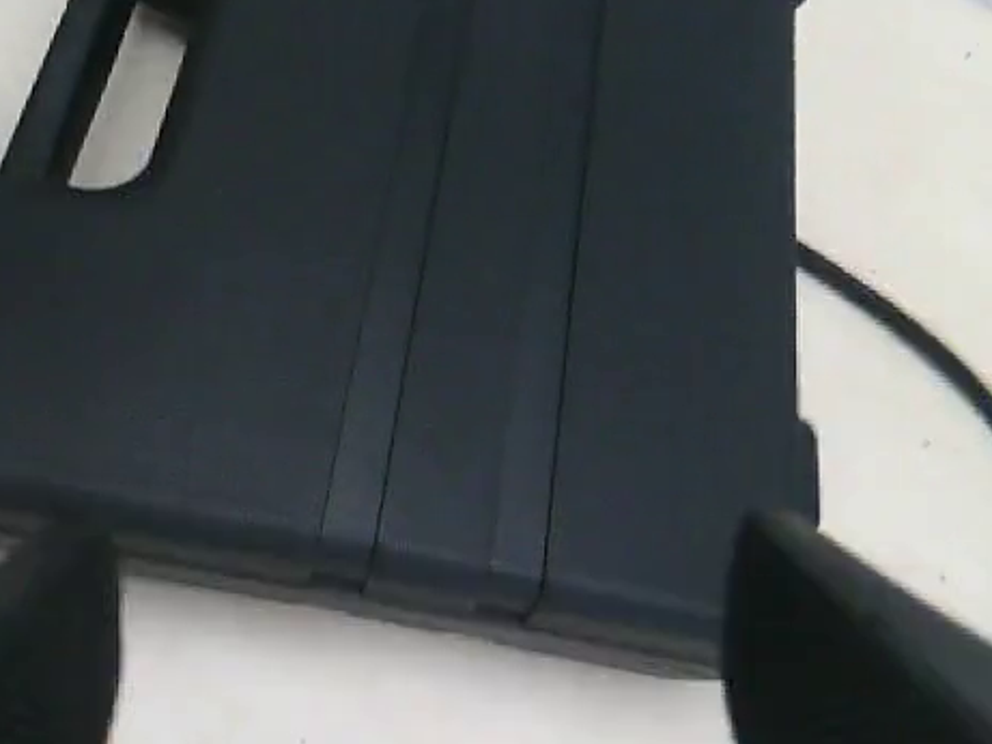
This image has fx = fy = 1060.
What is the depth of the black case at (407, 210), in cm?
25.9
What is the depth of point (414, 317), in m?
0.245
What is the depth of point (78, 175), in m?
0.326
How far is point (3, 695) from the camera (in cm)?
8.9
